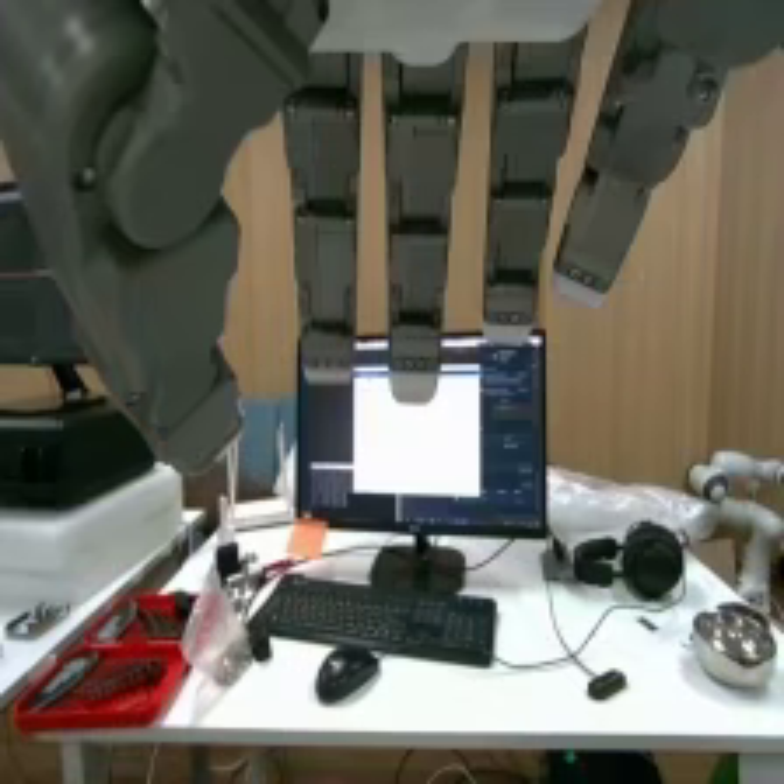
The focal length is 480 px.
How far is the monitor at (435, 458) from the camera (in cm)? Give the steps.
True size: about 53.5 cm
Edge pixels: (299, 458), (544, 458)
Size in pixels = 544 - 299 = 245 px
Distance from the camera = focal length * true size / size in pixels = 480 * 53.5 / 245 = 104.8 cm
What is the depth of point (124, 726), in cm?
67.4
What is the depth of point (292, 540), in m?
1.043
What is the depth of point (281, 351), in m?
2.866
